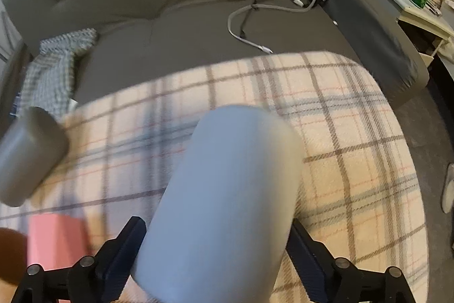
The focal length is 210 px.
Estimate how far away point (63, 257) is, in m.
0.111
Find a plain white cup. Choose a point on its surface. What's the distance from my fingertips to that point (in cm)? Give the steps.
Where the fingertips would meet: at (216, 220), depth ≈ 12.9 cm
Plain white cup: at (214, 245), depth ≈ 7.7 cm
Ahead = object depth - fingertip depth = 7.7 - 12.9 = -5.2 cm
Right of the fingertips ≈ -0.1 cm
Down from the fingertips ≈ -0.4 cm
Total distance = sqrt(ahead^2 + right^2 + down^2) = sqrt((-5.2)^2 + (-0.1)^2 + (-0.4)^2) = 5.2 cm
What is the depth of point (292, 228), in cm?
9.9
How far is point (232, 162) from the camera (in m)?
0.092
